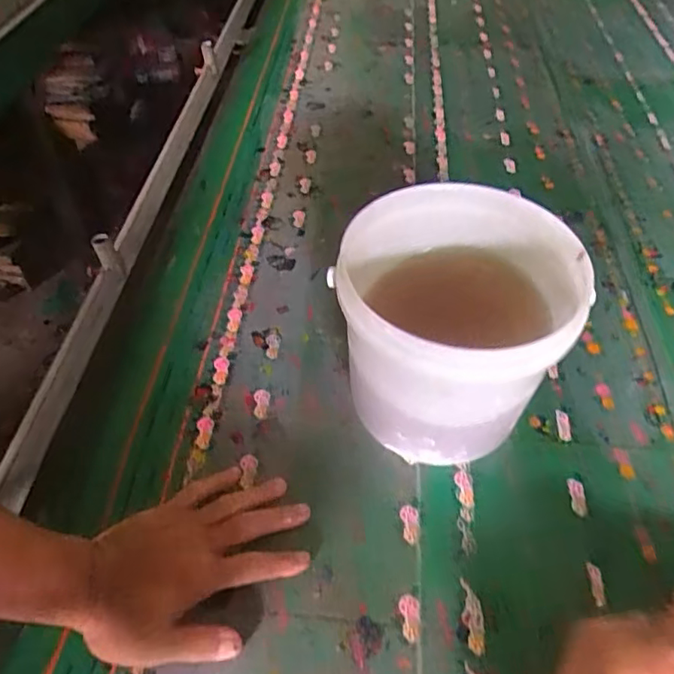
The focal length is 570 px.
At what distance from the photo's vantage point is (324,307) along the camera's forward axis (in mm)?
678

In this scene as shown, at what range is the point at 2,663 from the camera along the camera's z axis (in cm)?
43.4

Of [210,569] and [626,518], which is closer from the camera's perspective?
[210,569]

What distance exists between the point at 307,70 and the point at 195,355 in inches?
29.34

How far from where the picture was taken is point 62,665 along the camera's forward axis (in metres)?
0.431

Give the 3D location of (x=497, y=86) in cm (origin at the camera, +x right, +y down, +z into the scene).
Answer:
(29.8, -46.6, 105.5)

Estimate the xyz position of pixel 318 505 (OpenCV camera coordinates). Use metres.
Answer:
(-0.017, 0.151, 0.509)

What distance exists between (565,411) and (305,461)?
27.2 centimetres

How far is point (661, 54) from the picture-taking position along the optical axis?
1.167 metres

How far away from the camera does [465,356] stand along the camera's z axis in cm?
40.0

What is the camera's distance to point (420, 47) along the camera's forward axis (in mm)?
1183

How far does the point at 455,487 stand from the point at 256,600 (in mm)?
203

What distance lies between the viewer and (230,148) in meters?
0.945

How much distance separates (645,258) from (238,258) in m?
0.528

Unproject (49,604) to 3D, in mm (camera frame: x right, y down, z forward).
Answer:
(-203, 189, 401)

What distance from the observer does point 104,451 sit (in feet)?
1.916

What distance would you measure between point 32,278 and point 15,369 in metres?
0.442

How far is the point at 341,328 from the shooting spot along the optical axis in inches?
25.81

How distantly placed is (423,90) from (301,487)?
2.778 ft

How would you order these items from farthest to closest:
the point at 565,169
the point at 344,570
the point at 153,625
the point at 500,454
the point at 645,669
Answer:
the point at 565,169, the point at 500,454, the point at 344,570, the point at 153,625, the point at 645,669

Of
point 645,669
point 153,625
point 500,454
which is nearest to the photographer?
point 645,669

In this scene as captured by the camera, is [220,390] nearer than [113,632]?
No

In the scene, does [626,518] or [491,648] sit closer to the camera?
[491,648]
